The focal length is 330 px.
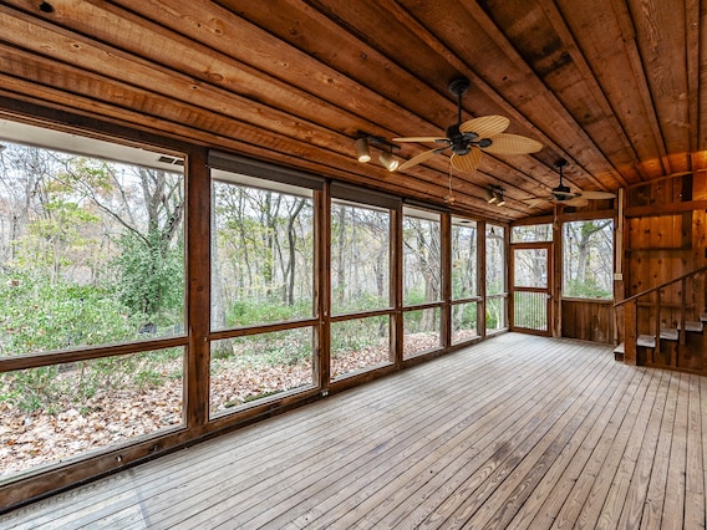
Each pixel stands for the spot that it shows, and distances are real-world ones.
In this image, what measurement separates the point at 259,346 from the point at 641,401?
497cm

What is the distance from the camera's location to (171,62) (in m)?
2.11

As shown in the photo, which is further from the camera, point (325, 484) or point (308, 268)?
point (308, 268)

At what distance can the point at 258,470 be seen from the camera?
2557 mm

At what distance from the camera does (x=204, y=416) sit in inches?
121

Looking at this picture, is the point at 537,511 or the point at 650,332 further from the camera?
the point at 650,332

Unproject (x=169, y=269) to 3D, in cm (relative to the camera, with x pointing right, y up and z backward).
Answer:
(-213, -5, -396)

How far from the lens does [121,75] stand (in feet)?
7.17

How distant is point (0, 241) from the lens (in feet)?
10.1

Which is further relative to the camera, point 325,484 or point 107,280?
point 107,280

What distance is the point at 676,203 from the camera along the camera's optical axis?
17.5 feet

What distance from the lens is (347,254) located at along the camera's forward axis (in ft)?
21.8

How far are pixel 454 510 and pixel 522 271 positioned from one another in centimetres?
657

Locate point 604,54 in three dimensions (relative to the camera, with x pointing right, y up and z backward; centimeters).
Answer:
(181, 152, -225)

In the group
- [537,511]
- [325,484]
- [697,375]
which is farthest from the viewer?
[697,375]

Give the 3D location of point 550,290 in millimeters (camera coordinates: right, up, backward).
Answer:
(4372, -563, -6986)

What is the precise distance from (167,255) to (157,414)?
70.6 inches

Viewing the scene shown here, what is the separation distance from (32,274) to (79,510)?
2.11 metres

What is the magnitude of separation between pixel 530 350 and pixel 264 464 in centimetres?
520

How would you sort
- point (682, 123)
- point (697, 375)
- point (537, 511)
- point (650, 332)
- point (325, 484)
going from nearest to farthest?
point (537, 511)
point (325, 484)
point (682, 123)
point (697, 375)
point (650, 332)

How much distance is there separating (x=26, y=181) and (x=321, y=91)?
3058 millimetres

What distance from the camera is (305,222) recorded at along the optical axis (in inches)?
232

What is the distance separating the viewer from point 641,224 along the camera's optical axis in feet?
19.1
